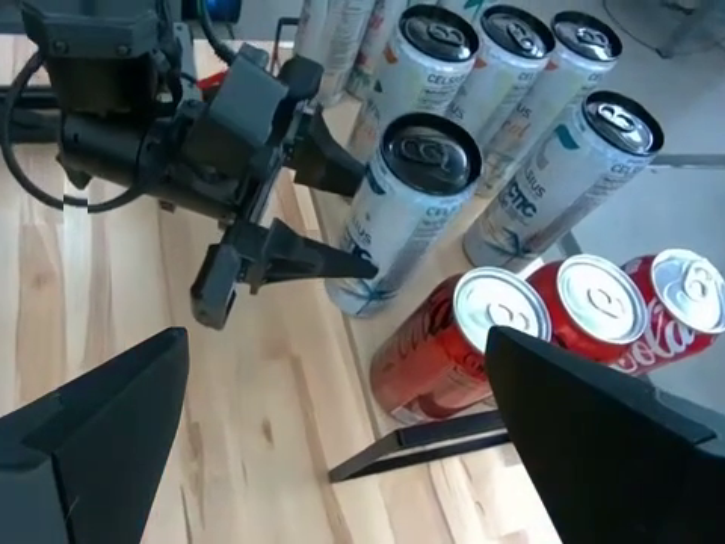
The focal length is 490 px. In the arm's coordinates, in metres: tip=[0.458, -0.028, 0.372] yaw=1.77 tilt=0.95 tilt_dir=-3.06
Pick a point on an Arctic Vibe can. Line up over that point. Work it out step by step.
Arctic Vibe can: pixel (414, 194)
Spot straight below the gripper: (243, 527)
Gap right in the image: about 0.059 m
Gap up in the image: about 0.123 m
Image right, in the arm's axes = (cos(yaw), sin(yaw)) = (cos(1.77), sin(1.77)) = (-0.198, 0.980)
Image up, in the arm's axes = (-sin(yaw), cos(yaw)) = (-0.980, -0.198)
Move = gap right * image right + gap up * image up = 0.059 * (-0.198, 0.980) + 0.123 * (-0.980, -0.198) = (-0.132, 0.033) m
New position = tip + move = (0.458, -0.028) + (-0.132, 0.033) = (0.326, 0.005) m
Distance to move = sqrt((-0.132)^2 + 0.033^2) = 0.136 m
Lined up before moving (within 0.02 m)? 0.136 >= 0.02, so no
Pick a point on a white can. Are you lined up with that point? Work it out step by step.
White can: pixel (585, 55)
Spot straight below the gripper: (243, 527)
Gap right in the image: about 0.197 m
Gap up in the image: about 0.260 m
Image right, in the arm's axes = (cos(yaw), sin(yaw)) = (cos(1.77), sin(1.77)) = (-0.198, 0.980)
Image up, in the arm's axes = (-sin(yaw), cos(yaw)) = (-0.980, -0.198)
Move = gap right * image right + gap up * image up = 0.197 * (-0.198, 0.980) + 0.260 * (-0.980, -0.198) = (-0.294, 0.142) m
New position = tip + move = (0.458, -0.028) + (-0.294, 0.142) = (0.164, 0.114) m
Distance to move = sqrt((-0.294)^2 + 0.142^2) = 0.326 m
Lined up (within 0.02 m)? 0.326 >= 0.02, so no
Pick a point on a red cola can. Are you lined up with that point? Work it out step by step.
Red cola can: pixel (428, 375)
Spot straight below the gripper: (243, 527)
Gap right in the image: about 0.085 m
Gap up in the image: about 0.055 m
Image right, in the arm's axes = (cos(yaw), sin(yaw)) = (cos(1.77), sin(1.77)) = (-0.198, 0.980)
Image up, in the arm's axes = (-sin(yaw), cos(yaw)) = (-0.980, -0.198)
Move = gap right * image right + gap up * image up = 0.085 * (-0.198, 0.980) + 0.055 * (-0.980, -0.198) = (-0.071, 0.072) m
New position = tip + move = (0.458, -0.028) + (-0.071, 0.072) = (0.387, 0.044) m
Distance to move = sqrt((-0.071)^2 + 0.072^2) = 0.101 m
Lined up (within 0.02 m)? 0.101 >= 0.02, so no
